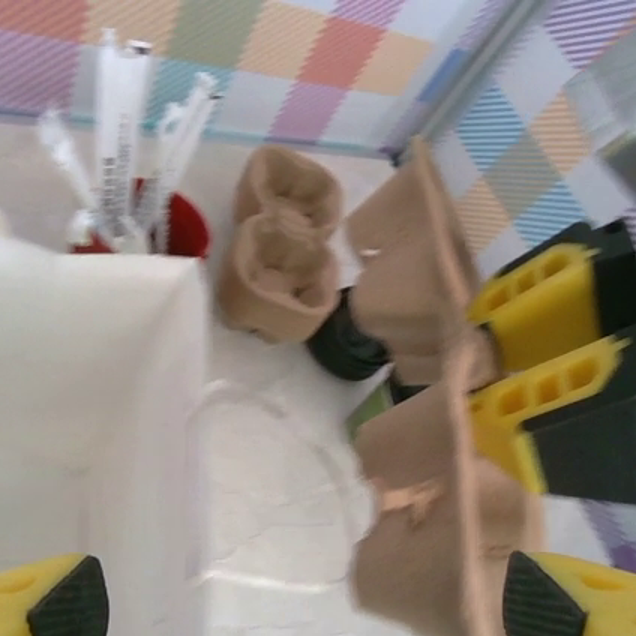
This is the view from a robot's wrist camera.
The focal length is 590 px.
<question>Leaving out the nearer of the brown pulp cup carrier @ <429, 450> and the stirrers @ <129, 135> to the camera, is the brown pulp cup carrier @ <429, 450> the one left?
A: yes
B: no</question>
<answer>B</answer>
<question>Which side of the photo, top or bottom, should a crop start from so that the stirrers @ <129, 135> disappears before the brown pulp cup carrier @ <429, 450>?
A: top
B: bottom</question>
<answer>A</answer>
<question>If the picture were reflected across its vertical centre line, is the stirrers @ <129, 135> then to the left or right of the brown pulp cup carrier @ <429, 450>?
A: right
B: left</question>
<answer>A</answer>
<question>To find the brown pulp cup carrier @ <429, 450> in the image after spotting the stirrers @ <129, 135>, should I look left or right?
A: left
B: right</question>
<answer>B</answer>
